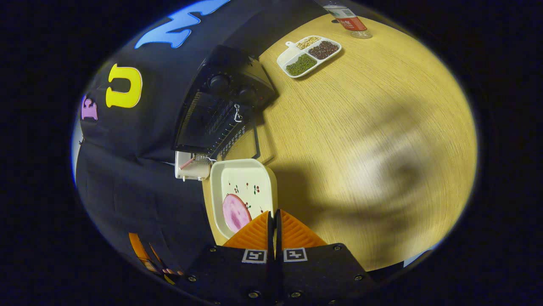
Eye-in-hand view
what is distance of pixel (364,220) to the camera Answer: In this image, the depth of pixel (364,220) is roughly 13.3 centimetres.
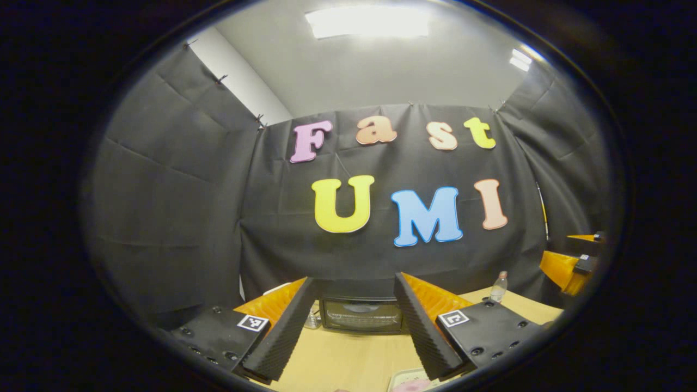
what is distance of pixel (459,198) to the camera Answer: In this image, the depth of pixel (459,198) is roughly 83.0 centimetres.
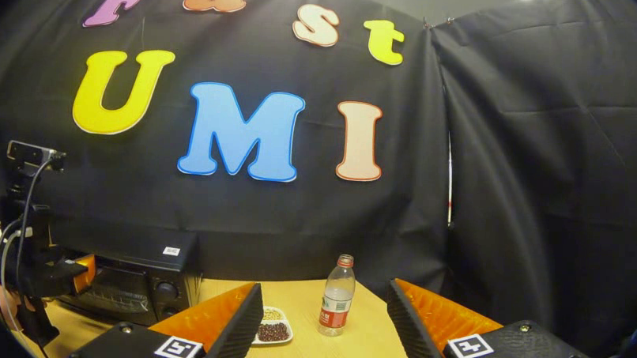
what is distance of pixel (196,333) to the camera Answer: In this image, the depth of pixel (196,333) is roughly 7.7 centimetres.
